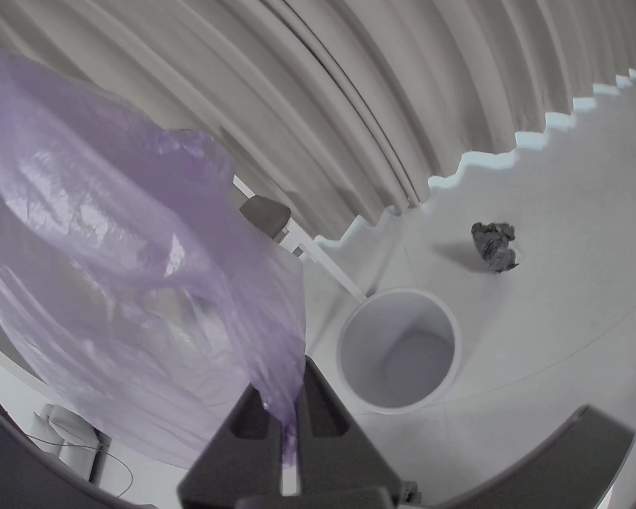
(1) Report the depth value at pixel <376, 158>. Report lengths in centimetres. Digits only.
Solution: 68.8
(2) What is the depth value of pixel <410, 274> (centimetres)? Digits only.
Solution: 69.1
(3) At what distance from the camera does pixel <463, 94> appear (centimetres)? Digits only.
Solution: 56.3
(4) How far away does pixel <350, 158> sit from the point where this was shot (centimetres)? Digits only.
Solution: 75.4
